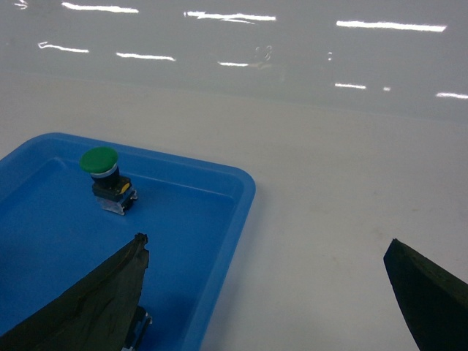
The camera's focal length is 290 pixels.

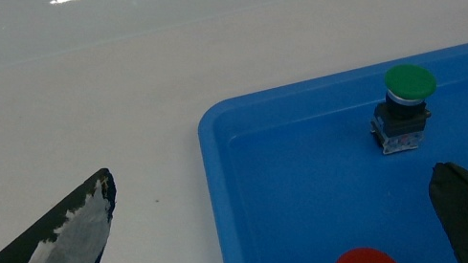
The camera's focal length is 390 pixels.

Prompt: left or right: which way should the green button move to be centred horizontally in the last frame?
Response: left

